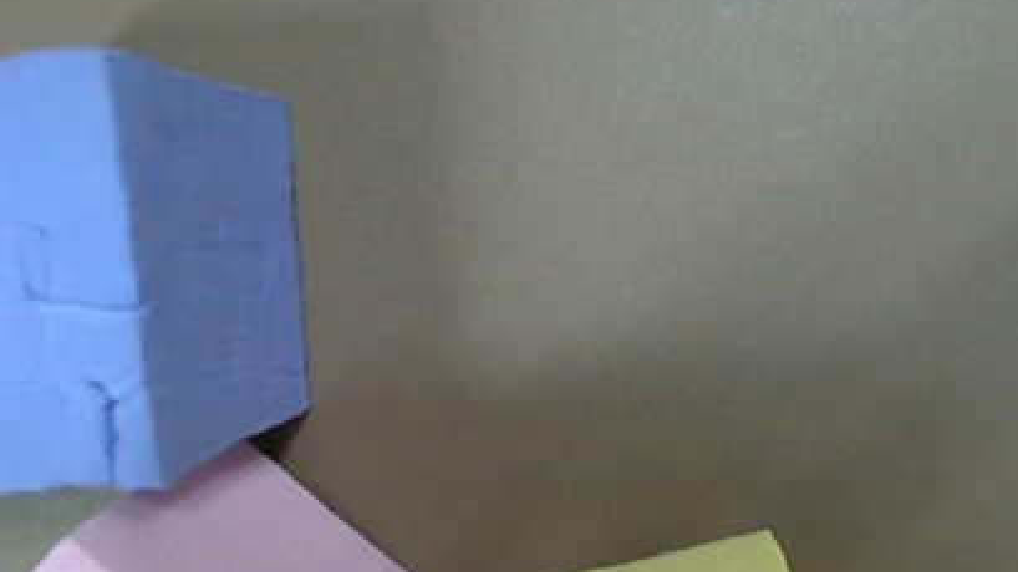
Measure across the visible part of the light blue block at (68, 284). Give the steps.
Actual span ~ 6.1 cm
Endpoints: (60, 50), (75, 483)
Span in pixels = sqrt((75 - 60)**2 + (483 - 50)**2) = 433 px
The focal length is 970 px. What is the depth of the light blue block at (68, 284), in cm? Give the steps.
Depth = focal length * actual span / span in pixels = 970 * 6.1 / 433 = 13.7 cm
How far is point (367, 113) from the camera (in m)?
0.188
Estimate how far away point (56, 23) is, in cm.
18.8
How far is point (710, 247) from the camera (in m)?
0.188
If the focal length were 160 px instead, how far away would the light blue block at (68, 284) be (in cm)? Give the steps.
Depth = focal length * actual span / span in pixels = 160 * 6.1 / 433 = 2.3 cm
